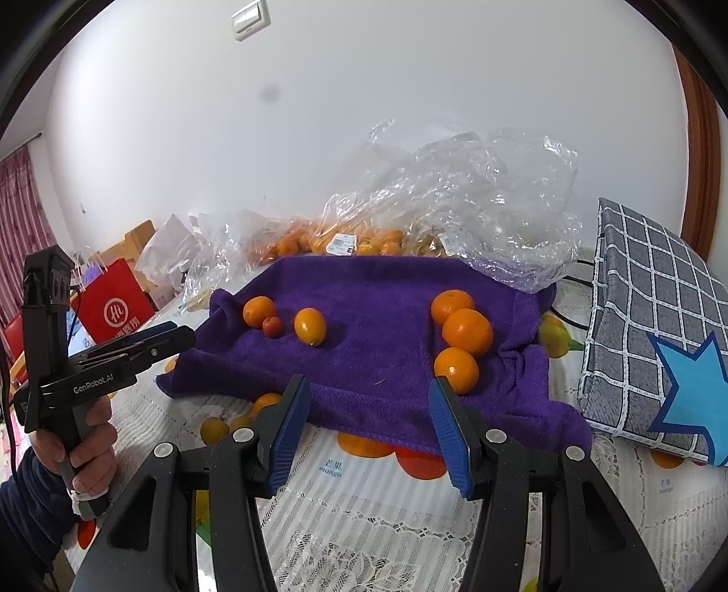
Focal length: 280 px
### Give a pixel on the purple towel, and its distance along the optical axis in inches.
(373,364), 9 inches

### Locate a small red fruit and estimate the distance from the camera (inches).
(272,326), 11 inches

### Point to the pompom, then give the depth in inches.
This photo doesn't show any pompom.

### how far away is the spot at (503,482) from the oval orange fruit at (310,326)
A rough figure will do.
It's about 9 inches.

